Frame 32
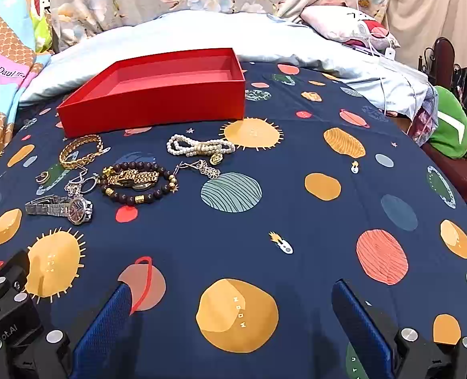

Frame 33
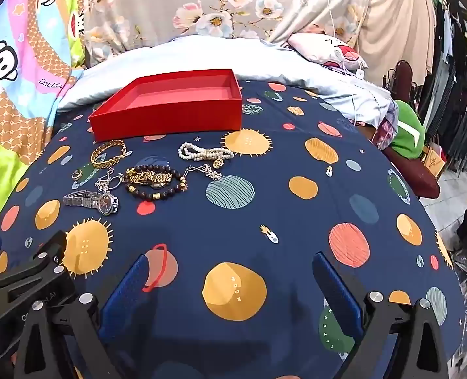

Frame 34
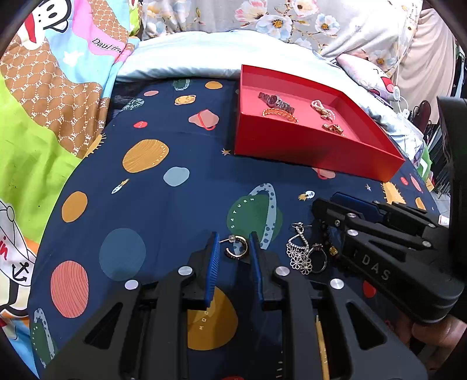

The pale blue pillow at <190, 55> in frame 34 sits 35cm from the camera.
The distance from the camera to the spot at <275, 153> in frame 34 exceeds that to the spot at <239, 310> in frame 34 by 8cm.
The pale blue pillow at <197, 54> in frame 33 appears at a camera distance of 71cm.
